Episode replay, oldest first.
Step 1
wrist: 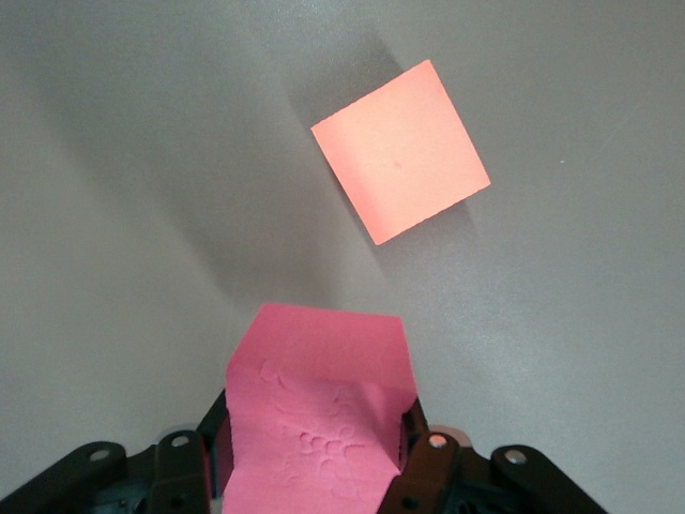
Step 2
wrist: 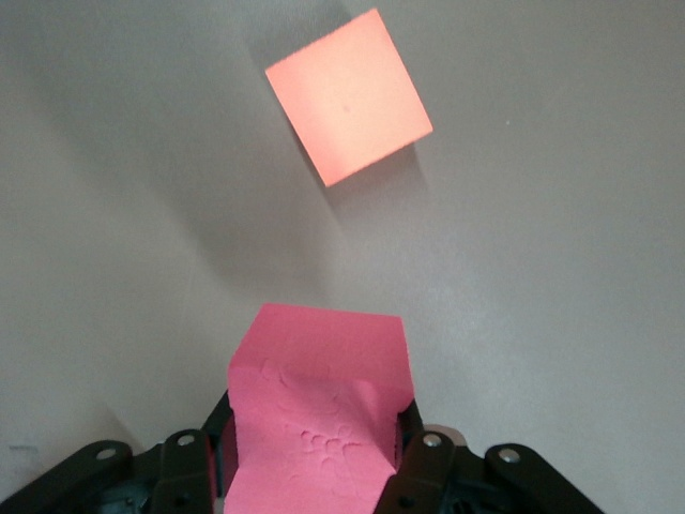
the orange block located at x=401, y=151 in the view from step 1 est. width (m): 0.06
